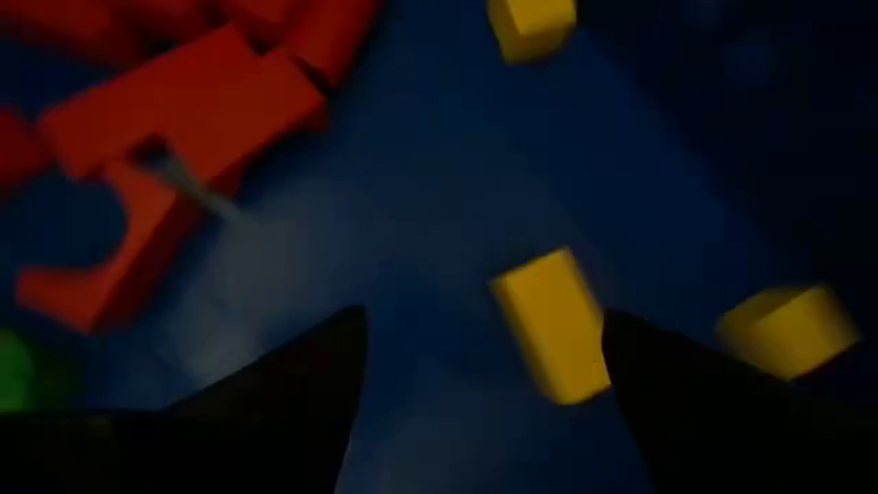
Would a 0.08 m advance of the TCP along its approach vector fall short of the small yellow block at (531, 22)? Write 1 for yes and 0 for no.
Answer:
1
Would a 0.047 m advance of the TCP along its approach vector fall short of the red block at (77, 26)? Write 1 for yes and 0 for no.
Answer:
1
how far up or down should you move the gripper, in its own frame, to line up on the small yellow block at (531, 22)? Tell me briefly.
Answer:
Shift 0.081 m up.
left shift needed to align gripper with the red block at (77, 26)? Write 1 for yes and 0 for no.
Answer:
1
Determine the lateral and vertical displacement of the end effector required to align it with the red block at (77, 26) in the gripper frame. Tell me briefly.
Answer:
Go 0.153 m to the left and 0.076 m up.
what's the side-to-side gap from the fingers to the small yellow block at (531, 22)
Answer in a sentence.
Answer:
The left/right gap between the gripper fingers and the small yellow block at (531, 22) measures 0.028 m to the right.
